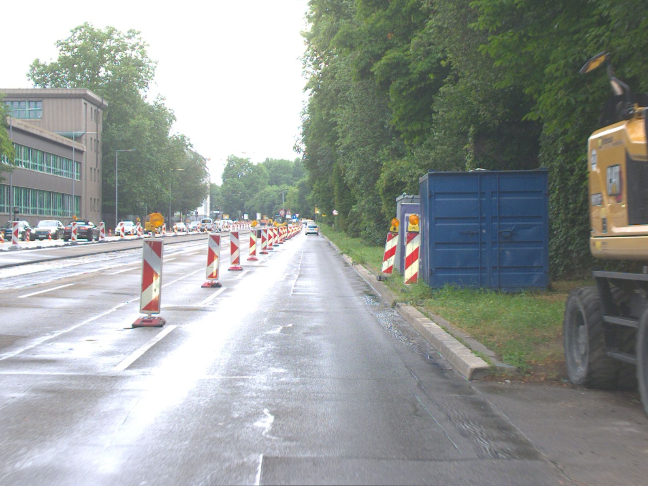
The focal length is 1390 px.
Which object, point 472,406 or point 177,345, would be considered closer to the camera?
point 472,406

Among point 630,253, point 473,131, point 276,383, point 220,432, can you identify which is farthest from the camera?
point 473,131

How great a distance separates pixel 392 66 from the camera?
45.9m

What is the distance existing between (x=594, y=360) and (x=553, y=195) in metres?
13.9

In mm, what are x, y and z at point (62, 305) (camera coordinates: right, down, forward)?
(-4669, 1106, 24773)

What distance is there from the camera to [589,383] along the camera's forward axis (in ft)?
43.3

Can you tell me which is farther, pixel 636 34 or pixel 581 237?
pixel 581 237

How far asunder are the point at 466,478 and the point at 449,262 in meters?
18.4

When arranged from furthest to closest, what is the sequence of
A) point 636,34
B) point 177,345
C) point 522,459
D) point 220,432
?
point 636,34, point 177,345, point 220,432, point 522,459

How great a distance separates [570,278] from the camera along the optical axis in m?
32.3

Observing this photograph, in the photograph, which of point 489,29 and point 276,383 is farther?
point 489,29

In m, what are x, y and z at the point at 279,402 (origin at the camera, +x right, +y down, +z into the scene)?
(-0.39, 1.39, 12.12)

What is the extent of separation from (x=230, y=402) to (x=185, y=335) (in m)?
6.92

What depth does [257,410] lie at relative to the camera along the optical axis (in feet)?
37.8

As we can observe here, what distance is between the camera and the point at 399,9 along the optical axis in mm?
49041

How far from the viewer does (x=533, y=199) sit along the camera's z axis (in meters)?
26.9

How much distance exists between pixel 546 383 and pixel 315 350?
4011 millimetres

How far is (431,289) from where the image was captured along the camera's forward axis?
26771mm

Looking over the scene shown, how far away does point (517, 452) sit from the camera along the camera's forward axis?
9711 mm

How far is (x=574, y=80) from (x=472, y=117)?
12.9 metres

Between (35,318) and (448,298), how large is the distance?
8595mm

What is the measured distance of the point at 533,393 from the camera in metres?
13.2

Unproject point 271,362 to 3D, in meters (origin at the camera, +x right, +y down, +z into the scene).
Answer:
(-0.59, 1.32, 15.45)
